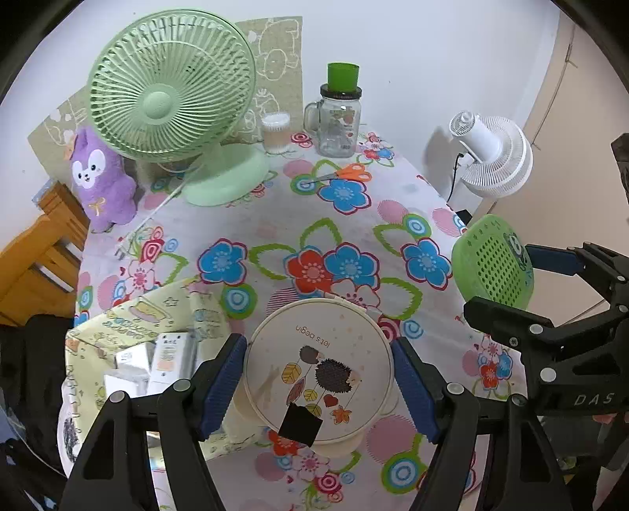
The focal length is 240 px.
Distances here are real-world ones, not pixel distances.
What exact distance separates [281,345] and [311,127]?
1.409ft

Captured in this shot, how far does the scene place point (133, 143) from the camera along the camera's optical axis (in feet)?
0.634

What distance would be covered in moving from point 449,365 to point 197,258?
36.6 centimetres

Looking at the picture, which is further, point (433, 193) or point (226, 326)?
point (433, 193)

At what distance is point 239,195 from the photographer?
0.376 meters

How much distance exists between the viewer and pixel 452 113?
0.566 m

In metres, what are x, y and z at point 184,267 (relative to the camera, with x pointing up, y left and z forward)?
(0.011, 0.191, 0.310)

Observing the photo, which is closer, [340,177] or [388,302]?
[388,302]

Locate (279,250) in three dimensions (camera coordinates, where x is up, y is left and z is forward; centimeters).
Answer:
(3.2, 5.1, 32.4)

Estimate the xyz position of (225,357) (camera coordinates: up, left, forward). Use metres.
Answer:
(-0.035, 0.038, 0.092)

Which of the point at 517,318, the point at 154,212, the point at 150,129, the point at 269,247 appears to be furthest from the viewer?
the point at 154,212

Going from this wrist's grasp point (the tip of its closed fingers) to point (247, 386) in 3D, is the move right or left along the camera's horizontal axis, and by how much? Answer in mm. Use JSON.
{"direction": "left", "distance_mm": 33}

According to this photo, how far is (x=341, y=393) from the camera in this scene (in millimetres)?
104

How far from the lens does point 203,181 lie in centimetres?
36.8

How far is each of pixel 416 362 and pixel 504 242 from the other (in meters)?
0.119

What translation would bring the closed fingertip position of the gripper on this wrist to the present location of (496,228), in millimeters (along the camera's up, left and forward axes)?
(68, -129, 5)

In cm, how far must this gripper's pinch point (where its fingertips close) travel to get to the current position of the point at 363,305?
16.7

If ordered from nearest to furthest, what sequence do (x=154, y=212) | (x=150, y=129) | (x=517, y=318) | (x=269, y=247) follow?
(x=517, y=318), (x=150, y=129), (x=269, y=247), (x=154, y=212)

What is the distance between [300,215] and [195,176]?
215 millimetres

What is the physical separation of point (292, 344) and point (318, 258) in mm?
215

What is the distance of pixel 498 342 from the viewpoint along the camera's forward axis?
9.1 cm

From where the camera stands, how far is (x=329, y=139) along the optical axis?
1.278 ft

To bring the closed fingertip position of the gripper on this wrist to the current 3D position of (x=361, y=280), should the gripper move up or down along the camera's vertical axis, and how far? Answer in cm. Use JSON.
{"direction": "up", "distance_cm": 2.7}

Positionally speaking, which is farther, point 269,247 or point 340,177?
point 340,177

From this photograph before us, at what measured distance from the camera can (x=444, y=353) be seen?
257 millimetres

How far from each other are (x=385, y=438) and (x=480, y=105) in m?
0.995

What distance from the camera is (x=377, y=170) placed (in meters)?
0.415
